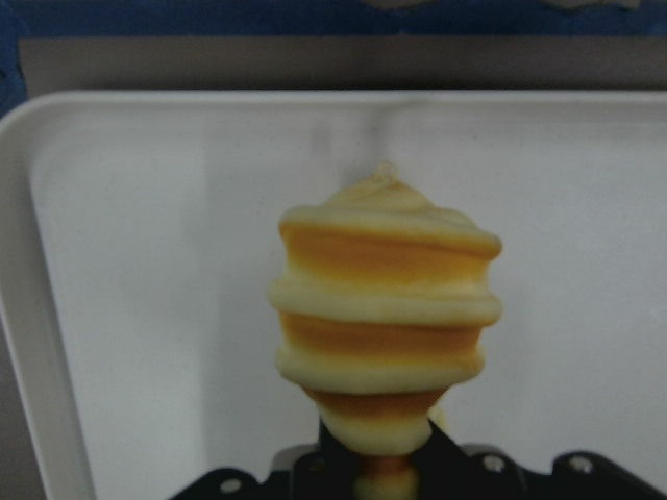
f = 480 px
Q1. Straight-line distance, the loaf @ column 387, row 313 to the spot at column 379, row 278 (cm)? Reply in plain English.
A1. About 0.8 cm, straight-line.

Q2. Using depth, how far is the spot at column 581, row 173 from the spot at column 83, row 70 (cm)? Reply in plain English.
A2. That's roughly 15.6 cm.

Q3. From the camera, how far is the spot at column 177, row 238 (cm)? Reply in plain English.
A3. Maybe 15.7 cm.

Q4. What is the Euclidean distance between the spot at column 563, row 350 and the spot at column 177, row 238 (cm)? Reply in plain English.
A4. approx 14.1 cm

Q5. camera to the spot at column 563, row 350 distance pls
Give it in cm. Reply in plain English.
A5. I'd estimate 17.5 cm.

Q6. So how far away from us is the loaf @ column 387, row 313 in this picture (cm)? Reply in plain English.
A6. Approximately 10.8 cm.

Q7. Of the spot at column 429, row 172 and the spot at column 379, row 278, which sits deeper in the scene? Reply in plain English.
A7. The spot at column 429, row 172.

Q8. Length of the straight line joining the spot at column 238, row 185 and the spot at column 429, row 172 (cm)? Reply in plain English.
A8. Approximately 6.1 cm.

